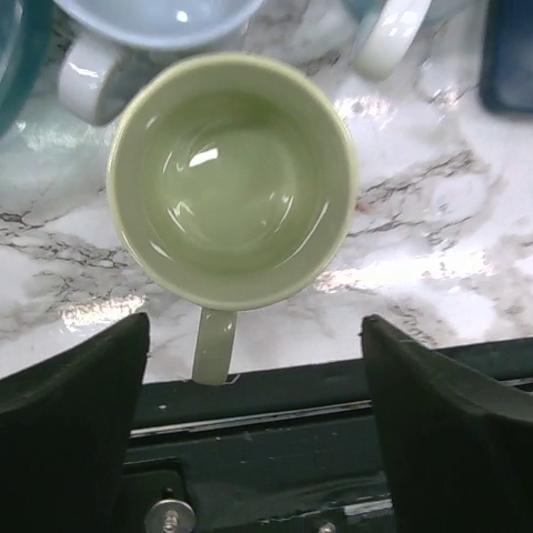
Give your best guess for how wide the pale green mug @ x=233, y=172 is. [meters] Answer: Somewhere near 0.084 meters.
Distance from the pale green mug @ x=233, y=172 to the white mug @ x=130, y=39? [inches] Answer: About 4.2 inches apart.
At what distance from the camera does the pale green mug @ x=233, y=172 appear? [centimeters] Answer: Roughly 23.2 centimeters from the viewpoint.
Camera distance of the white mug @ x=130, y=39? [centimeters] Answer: Roughly 13.0 centimeters from the viewpoint.
